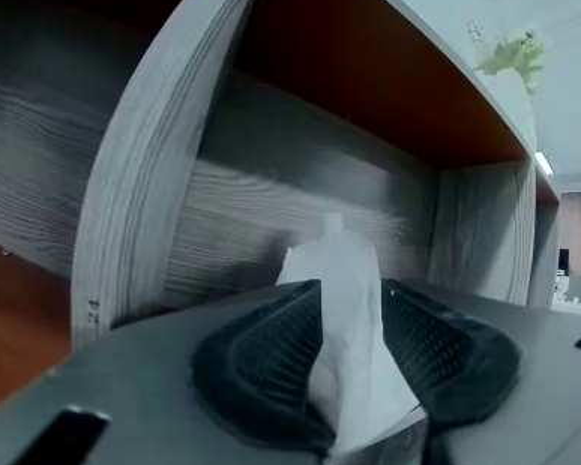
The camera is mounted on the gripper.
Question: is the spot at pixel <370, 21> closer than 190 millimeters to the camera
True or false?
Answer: True.

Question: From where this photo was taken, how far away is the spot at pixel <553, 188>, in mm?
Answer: Roughly 198 millimeters.

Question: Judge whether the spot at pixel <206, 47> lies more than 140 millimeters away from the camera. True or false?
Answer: False.

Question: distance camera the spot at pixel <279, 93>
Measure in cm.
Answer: Roughly 18.0 centimeters.

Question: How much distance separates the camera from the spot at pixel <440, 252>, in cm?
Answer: Roughly 26.3 centimeters.

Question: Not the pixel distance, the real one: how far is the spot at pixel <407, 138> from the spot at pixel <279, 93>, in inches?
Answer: Roughly 5.6 inches.

